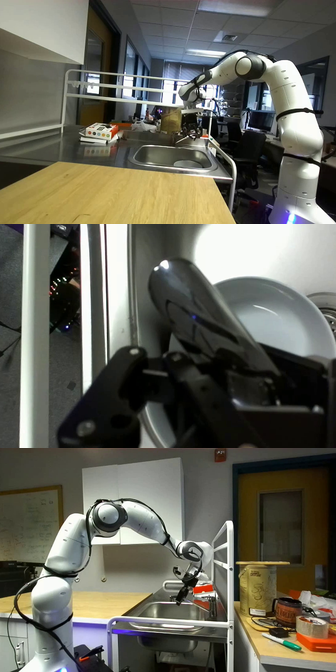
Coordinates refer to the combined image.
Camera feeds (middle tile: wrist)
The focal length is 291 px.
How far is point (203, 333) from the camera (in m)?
0.14
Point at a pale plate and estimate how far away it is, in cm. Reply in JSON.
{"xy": [267, 311], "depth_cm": 37.7}
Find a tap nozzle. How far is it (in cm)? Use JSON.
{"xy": [192, 296], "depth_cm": 14.4}
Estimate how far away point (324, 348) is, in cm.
32.7
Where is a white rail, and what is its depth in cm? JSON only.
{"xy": [35, 331], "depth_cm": 22.2}
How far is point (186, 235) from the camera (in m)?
0.42
